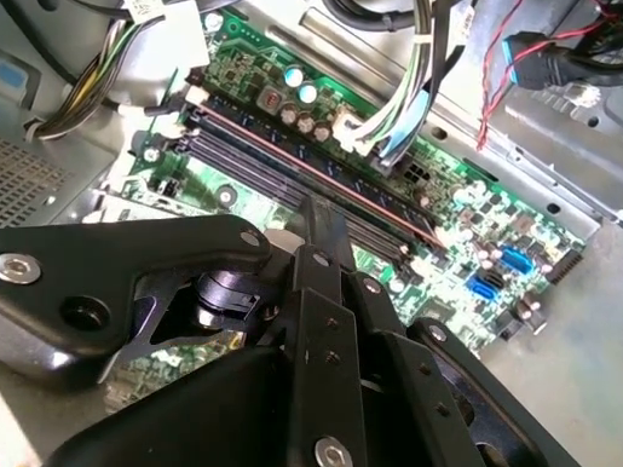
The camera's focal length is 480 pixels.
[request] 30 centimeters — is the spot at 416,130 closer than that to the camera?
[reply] Yes
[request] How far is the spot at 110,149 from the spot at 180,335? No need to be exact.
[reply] Approximately 18 centimeters
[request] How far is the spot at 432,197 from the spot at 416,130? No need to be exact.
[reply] Approximately 6 centimeters
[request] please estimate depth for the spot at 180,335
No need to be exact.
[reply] Approximately 10 centimeters
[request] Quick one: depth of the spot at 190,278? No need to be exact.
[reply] Approximately 11 centimeters
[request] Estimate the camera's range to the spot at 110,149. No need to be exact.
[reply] Approximately 25 centimeters
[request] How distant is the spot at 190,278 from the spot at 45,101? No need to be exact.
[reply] Approximately 19 centimeters
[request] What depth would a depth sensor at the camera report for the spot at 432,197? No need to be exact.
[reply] Approximately 26 centimeters
